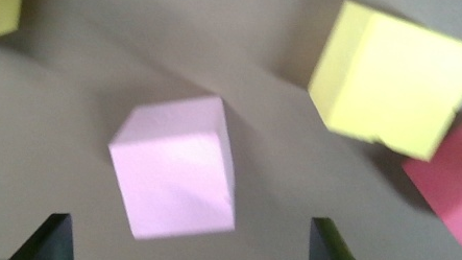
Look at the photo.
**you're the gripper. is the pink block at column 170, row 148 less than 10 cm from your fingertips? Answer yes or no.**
yes

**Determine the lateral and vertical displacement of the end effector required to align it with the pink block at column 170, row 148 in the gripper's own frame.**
1.5 cm to the left, then 2.4 cm up

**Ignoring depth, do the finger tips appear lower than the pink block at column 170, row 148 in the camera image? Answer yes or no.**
yes

